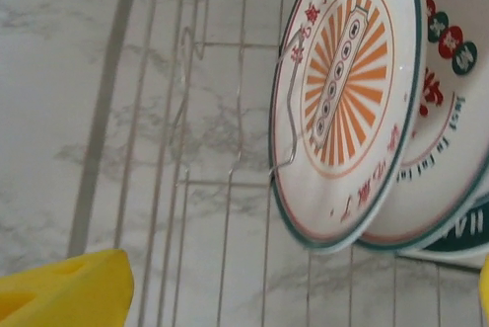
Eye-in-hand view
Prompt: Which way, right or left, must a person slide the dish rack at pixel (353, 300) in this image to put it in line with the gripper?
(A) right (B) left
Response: B

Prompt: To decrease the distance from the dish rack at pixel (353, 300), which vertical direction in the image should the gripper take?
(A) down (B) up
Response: A

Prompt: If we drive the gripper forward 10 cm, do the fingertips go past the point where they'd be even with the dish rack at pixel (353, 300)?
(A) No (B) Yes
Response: A

